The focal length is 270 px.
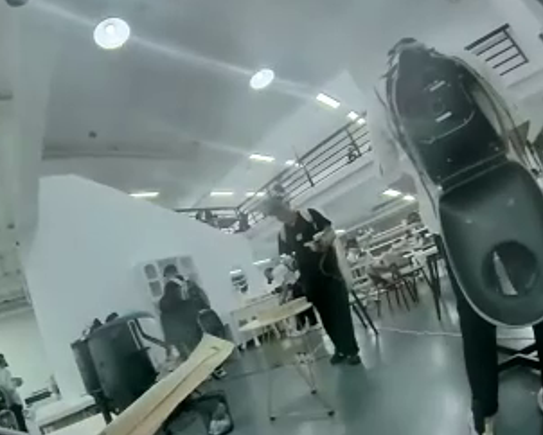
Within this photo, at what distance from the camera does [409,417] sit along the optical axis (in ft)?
3.65

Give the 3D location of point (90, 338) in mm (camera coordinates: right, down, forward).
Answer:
(-1721, 1086, 2041)

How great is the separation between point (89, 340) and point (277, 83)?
20.699ft

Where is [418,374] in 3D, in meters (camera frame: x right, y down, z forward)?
(1.019, 0.941, 1.549)

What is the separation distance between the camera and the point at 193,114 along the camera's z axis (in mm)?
6382

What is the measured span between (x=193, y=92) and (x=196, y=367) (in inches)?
257.19

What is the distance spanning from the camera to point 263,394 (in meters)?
2.04

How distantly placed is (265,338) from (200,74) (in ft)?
17.63

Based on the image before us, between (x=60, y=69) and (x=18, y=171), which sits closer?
(x=18, y=171)

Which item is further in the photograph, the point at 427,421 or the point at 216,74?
the point at 216,74

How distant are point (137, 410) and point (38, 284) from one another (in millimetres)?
3124

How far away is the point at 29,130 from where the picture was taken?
4.741ft

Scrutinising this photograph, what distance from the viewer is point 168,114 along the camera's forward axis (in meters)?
6.07

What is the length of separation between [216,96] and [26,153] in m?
5.15

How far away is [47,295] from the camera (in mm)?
2213

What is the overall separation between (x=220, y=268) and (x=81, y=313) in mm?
2792

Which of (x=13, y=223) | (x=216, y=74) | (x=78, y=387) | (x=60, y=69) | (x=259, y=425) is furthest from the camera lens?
(x=216, y=74)

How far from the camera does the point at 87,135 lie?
5.43m

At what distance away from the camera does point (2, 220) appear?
88.32 inches

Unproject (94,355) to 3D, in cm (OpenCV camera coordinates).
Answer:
(-167.1, 123.5, 198.4)

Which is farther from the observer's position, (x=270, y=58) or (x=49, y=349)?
(x=270, y=58)

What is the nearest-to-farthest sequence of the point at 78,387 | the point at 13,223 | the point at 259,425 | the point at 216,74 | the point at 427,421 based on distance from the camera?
the point at 427,421 → the point at 259,425 → the point at 78,387 → the point at 13,223 → the point at 216,74

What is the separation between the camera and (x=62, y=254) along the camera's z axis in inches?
106.57
